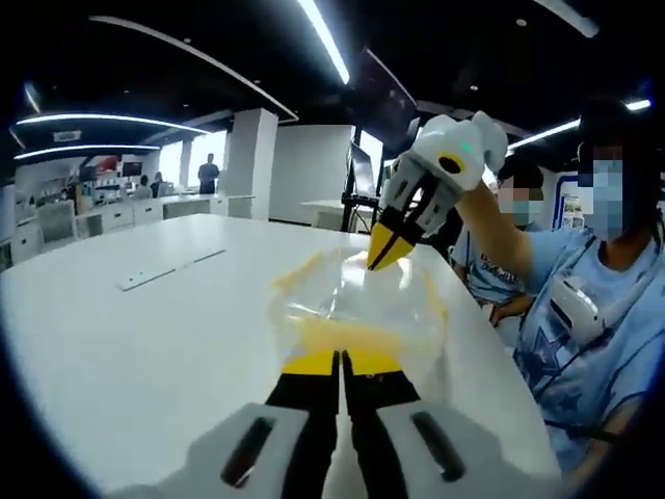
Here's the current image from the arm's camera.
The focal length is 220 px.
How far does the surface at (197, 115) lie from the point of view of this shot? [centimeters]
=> Around 356.1 cm
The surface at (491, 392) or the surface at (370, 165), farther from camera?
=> The surface at (370, 165)
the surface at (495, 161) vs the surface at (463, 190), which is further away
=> The surface at (463, 190)
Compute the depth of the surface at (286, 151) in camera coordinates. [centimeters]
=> Around 467.4 cm
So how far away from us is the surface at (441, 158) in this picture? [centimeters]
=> Around 17.5 cm
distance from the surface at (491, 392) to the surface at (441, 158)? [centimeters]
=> Around 23.6 cm
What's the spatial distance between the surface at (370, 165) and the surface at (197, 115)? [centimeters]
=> Around 489.9 cm
